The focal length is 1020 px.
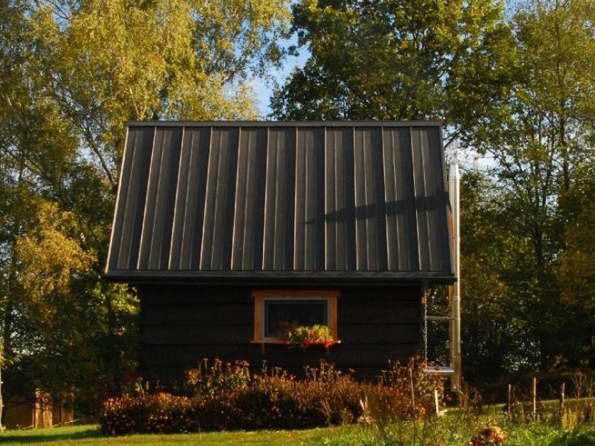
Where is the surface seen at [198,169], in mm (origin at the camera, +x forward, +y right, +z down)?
(18002, -1741, -948)

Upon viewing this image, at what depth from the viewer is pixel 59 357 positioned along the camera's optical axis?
27176 mm

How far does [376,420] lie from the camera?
29.0ft

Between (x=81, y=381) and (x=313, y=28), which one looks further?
(x=313, y=28)

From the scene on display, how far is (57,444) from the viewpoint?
1380 cm

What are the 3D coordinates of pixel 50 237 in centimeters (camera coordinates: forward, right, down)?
(2567, -624, 38)

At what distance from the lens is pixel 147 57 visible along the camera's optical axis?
26220mm

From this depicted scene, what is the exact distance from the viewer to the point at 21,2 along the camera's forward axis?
2788 centimetres

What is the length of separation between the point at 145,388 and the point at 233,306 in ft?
6.28

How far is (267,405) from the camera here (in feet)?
48.4

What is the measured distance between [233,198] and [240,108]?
39.8 feet

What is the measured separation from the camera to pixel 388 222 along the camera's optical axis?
16.8 m

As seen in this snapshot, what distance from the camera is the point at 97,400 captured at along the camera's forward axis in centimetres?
2612

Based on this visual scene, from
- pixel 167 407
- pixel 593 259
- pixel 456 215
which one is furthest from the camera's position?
pixel 593 259

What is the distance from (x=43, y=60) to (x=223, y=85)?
5.50 m

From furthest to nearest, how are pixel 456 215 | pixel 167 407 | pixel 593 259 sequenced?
pixel 593 259, pixel 456 215, pixel 167 407

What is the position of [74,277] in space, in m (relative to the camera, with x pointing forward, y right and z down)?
(27.37, -6.03, 1.48)

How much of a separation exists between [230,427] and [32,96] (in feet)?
49.8

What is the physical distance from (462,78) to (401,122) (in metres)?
14.1

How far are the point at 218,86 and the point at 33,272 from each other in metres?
7.67

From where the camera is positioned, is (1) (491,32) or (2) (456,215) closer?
(2) (456,215)

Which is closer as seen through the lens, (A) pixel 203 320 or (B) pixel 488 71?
(A) pixel 203 320

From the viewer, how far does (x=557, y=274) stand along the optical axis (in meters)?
27.3
